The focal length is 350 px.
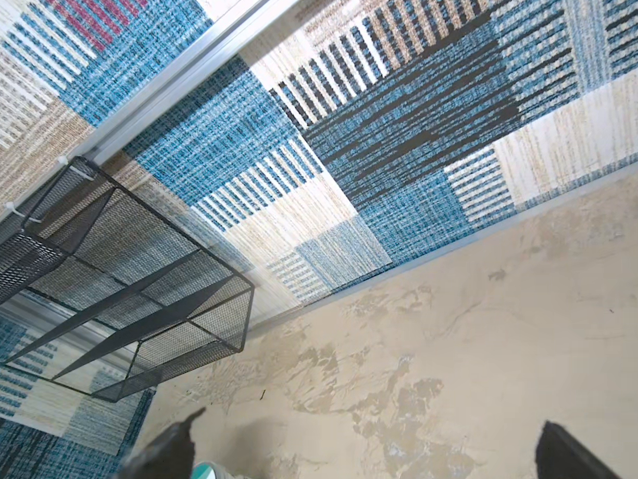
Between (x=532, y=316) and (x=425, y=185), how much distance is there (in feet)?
0.717

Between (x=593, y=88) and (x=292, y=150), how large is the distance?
381 millimetres

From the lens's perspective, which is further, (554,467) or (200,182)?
(200,182)

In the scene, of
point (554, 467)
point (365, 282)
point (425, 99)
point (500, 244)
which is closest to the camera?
point (554, 467)

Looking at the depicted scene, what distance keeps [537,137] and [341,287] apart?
1.274 feet

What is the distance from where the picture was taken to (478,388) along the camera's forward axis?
14.54 inches

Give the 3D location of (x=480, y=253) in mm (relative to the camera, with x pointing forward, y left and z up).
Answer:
(475, -232, -19)

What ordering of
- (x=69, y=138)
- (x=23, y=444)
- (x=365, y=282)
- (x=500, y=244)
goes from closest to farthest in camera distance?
(x=500, y=244), (x=69, y=138), (x=365, y=282), (x=23, y=444)

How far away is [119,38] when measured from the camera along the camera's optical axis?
41.7 cm

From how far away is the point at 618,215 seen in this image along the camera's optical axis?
0.382 m

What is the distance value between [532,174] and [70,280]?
0.775m

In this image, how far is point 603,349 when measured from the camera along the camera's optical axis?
0.313 metres

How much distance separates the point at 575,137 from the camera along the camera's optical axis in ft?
1.392

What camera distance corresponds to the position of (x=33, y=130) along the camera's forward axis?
0.502 m

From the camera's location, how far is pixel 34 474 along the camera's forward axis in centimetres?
67.0

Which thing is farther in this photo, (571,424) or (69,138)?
(69,138)

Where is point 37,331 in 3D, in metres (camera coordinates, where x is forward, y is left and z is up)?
(0.758, 0.536, -0.167)

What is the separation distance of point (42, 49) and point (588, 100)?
62.8 cm

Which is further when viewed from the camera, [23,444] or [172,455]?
[23,444]

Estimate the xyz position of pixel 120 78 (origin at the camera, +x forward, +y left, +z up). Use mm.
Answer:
(447, 225, 174)

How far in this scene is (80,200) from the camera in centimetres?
52.5

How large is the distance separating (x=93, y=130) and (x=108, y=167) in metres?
0.054

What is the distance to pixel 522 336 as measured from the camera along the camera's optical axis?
0.371 metres
